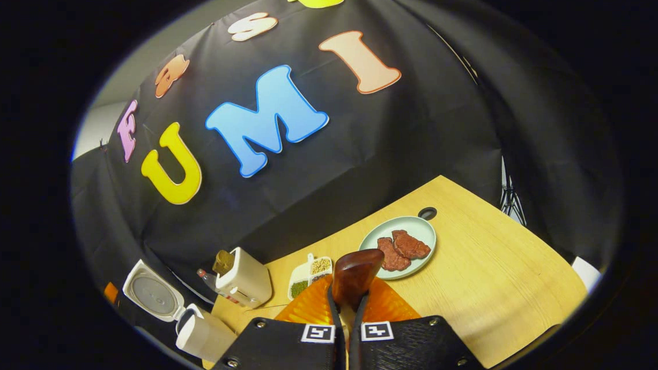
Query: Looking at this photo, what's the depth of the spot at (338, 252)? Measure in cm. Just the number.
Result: 53.4
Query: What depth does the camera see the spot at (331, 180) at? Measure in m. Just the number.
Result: 0.582
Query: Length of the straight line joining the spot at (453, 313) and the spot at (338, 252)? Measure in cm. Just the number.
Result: 39.2
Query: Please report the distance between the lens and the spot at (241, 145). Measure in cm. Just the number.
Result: 54.8
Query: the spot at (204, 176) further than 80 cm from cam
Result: No.
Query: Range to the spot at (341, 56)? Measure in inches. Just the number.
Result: 18.0
